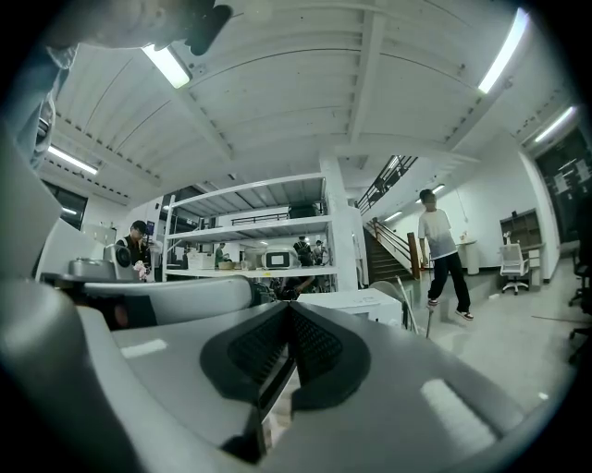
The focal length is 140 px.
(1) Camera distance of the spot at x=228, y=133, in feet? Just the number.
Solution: 5.3
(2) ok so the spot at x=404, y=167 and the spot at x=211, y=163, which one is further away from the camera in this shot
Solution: spot at x=404, y=167
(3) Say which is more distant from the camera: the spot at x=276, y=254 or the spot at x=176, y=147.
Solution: spot at x=176, y=147
